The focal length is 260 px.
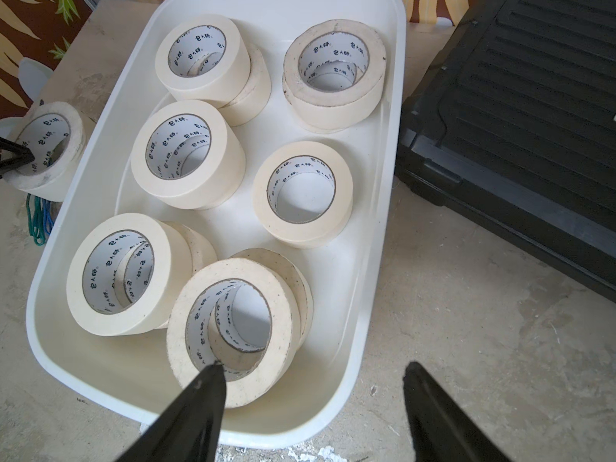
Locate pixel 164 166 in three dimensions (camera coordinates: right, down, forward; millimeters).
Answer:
(-181, -75, 328)

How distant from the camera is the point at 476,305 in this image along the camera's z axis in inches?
10.67

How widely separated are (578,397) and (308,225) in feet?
0.966

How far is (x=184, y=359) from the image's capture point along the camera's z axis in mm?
229

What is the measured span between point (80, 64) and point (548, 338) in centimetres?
79.4

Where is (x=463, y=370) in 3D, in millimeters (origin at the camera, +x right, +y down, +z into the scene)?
(156, 130, 258)

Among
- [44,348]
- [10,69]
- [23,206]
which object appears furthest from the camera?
[10,69]

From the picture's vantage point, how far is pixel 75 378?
8.87 inches

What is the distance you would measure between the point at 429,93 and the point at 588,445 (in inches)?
13.11

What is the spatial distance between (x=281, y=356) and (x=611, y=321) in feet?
1.045

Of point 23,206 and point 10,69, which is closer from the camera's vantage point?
point 23,206

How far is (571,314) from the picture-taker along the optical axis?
255 millimetres

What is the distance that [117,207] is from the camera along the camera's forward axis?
325mm

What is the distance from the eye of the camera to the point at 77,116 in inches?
12.43

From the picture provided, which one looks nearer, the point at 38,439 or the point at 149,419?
the point at 149,419

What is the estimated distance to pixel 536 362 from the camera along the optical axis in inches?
9.82

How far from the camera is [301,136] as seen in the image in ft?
1.181

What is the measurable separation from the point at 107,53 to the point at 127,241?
0.398 metres

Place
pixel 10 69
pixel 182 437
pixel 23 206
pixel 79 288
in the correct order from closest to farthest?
1. pixel 182 437
2. pixel 79 288
3. pixel 23 206
4. pixel 10 69

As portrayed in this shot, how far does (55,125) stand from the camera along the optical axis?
0.337m

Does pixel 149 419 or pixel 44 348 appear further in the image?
pixel 44 348

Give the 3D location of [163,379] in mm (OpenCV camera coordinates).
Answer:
(-143, 137, 258)

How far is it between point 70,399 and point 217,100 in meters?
0.386
